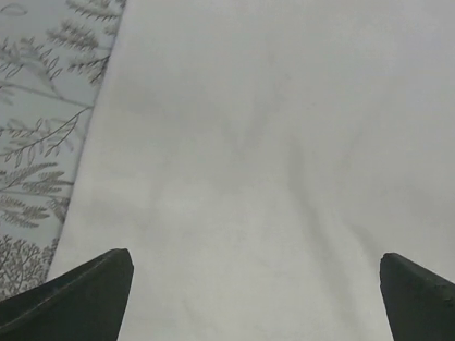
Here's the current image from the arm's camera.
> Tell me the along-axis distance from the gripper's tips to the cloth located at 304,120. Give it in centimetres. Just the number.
15.3
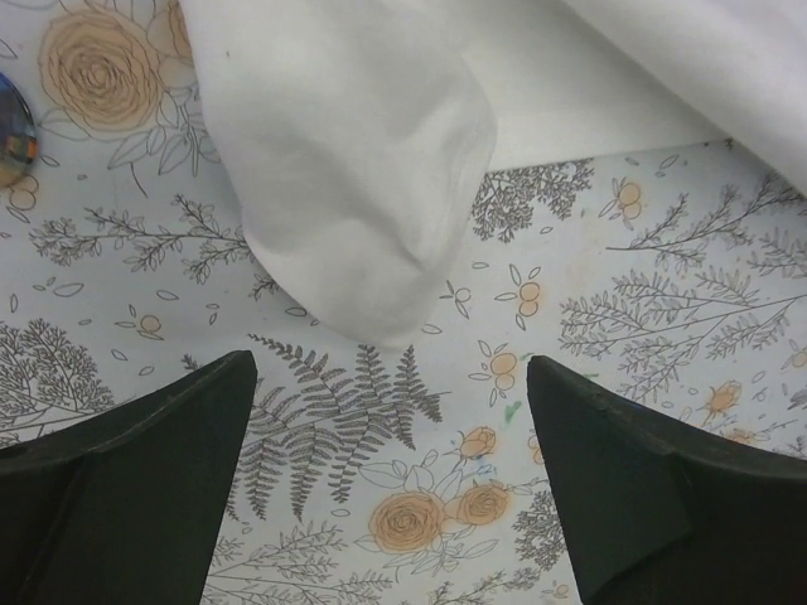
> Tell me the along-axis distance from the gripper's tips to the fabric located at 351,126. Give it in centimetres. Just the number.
6.2
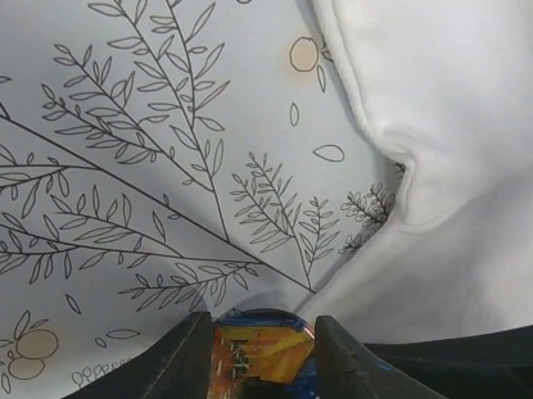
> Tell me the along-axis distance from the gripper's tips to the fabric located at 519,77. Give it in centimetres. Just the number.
6.7
